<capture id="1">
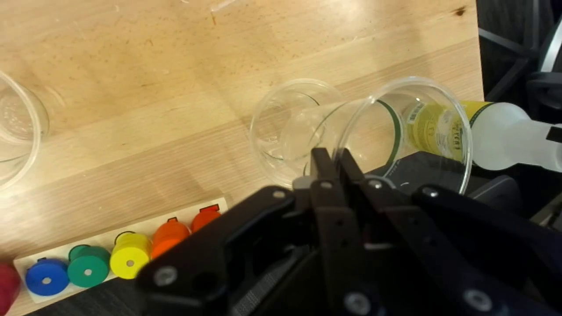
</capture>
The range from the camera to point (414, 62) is 0.400 m.
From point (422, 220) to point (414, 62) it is 0.355 m.
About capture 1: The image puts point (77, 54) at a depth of 0.306 m.
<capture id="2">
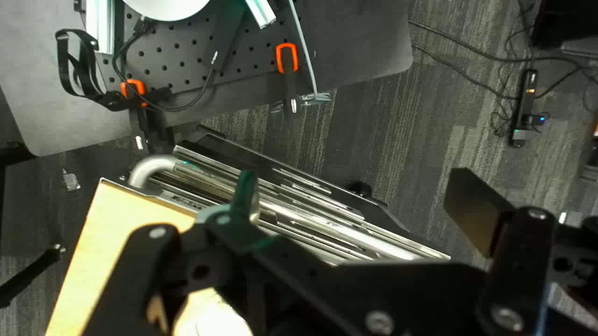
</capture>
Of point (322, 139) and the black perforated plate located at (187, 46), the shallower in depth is the black perforated plate located at (187, 46).
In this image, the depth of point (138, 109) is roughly 0.460 m.
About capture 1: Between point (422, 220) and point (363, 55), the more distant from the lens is point (363, 55).
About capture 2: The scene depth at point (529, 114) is 1.362 m.
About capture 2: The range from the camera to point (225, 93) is 0.473 m.
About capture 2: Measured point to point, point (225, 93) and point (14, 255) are 1.397 m apart.
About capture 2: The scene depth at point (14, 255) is 1.335 m.
